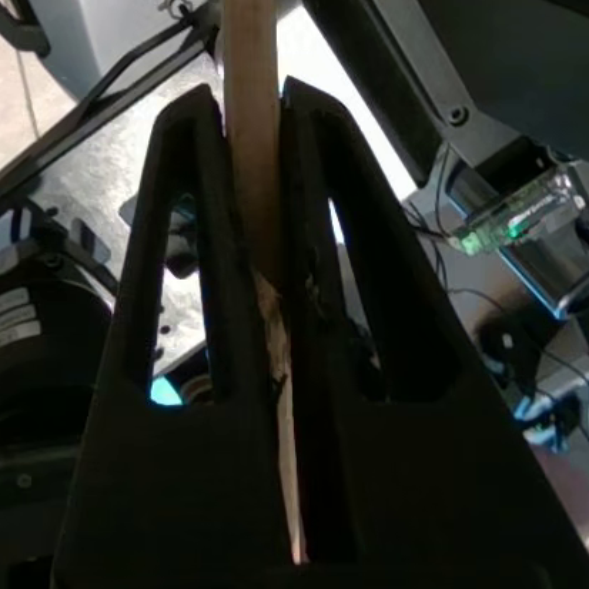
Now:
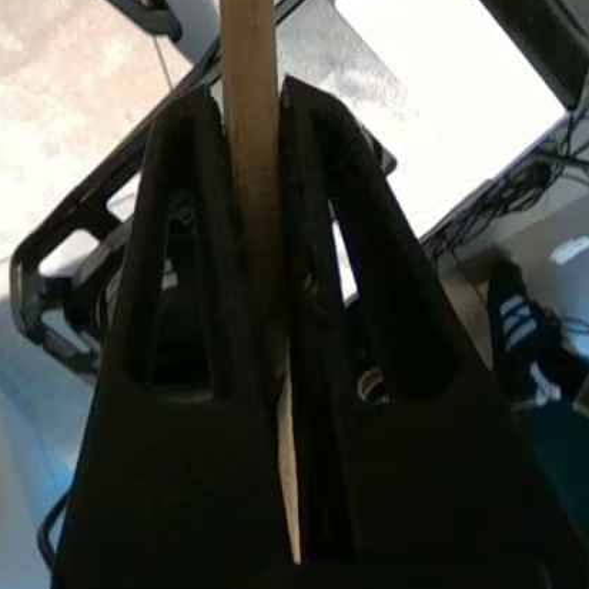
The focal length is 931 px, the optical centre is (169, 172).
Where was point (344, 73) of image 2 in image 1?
hidden
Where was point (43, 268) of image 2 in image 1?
out of view
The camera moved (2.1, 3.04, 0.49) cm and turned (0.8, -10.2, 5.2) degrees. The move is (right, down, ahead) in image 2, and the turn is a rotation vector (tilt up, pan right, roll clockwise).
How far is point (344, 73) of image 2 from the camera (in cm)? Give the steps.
In image 1: hidden, so can't triangulate
Depth by eye: about 45.0 cm
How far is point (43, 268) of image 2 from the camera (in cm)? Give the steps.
In image 1: out of view, so can't triangulate
Depth by eye: about 49.5 cm
